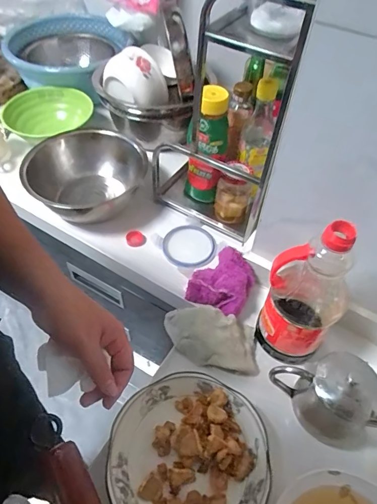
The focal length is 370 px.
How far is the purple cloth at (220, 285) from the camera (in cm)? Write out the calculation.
Opposite edges: (230, 246), (203, 304)
Actual span ≈ 10.9 cm
Span in the image = √((230 − 203)² + (304 − 246)²) = 64 px
Depth = focal length × actual span ÷ span in the image = 370 × 10.9 ÷ 64 = 63.0 cm
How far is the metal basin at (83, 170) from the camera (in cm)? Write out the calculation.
Opposite edges: (18, 174), (146, 174)
Actual span ≈ 25.9 cm
Span in the image = 146 − 18 = 128 px
Depth = focal length × actual span ÷ span in the image = 370 × 25.9 ÷ 128 = 74.9 cm
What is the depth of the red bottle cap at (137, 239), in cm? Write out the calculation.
Opposite edges: (125, 238), (146, 239)
Actual span ≈ 4.0 cm
Span in the image = √((146 − 125)² + (239 − 238)²) = 21 px
Depth = focal length × actual span ÷ span in the image = 370 × 4.0 ÷ 21 = 70.5 cm
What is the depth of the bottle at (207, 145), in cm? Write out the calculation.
Opposite edges: (210, 84), (203, 203)
Actual span ≈ 22.4 cm
Span in the image = √((210 − 203)² + (203 − 84)²) = 119 px
Depth = focal length × actual span ÷ span in the image = 370 × 22.4 ÷ 119 = 69.6 cm
